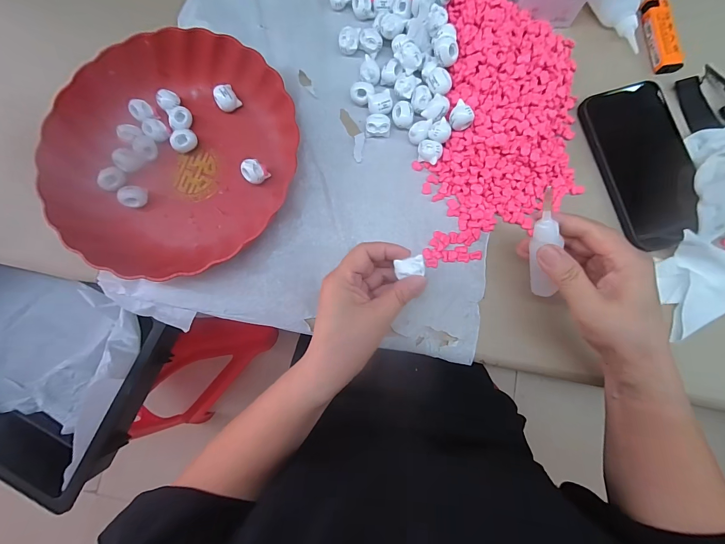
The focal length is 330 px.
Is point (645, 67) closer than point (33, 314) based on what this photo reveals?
Yes

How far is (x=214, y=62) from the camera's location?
0.340 m

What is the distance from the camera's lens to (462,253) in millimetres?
323

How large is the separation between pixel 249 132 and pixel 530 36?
0.294 meters

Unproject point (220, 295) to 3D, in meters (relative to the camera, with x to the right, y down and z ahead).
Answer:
(-0.136, 0.022, 0.317)

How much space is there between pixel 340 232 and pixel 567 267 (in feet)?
0.643

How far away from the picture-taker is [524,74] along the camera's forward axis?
31.2 centimetres

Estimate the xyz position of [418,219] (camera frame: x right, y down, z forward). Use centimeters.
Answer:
(5.6, -5.3, 33.3)

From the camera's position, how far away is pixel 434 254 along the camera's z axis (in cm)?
32.3

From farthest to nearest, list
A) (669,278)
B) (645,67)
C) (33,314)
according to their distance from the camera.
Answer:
(33,314) → (645,67) → (669,278)

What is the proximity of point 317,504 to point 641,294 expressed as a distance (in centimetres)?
25.9

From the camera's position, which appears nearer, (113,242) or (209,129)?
(113,242)

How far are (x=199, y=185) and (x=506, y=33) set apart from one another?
33.8 cm

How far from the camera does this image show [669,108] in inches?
13.02

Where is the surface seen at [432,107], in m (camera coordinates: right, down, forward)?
(0.069, -0.161, 0.324)

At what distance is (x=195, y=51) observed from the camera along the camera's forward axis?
1.103 ft

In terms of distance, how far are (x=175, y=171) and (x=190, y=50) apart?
0.122m

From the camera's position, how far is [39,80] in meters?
0.515

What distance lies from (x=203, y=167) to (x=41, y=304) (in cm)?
50.9

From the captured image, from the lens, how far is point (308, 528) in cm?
20.5

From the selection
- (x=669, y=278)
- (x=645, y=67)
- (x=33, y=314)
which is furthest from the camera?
(x=33, y=314)

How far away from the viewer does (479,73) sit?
0.318 metres
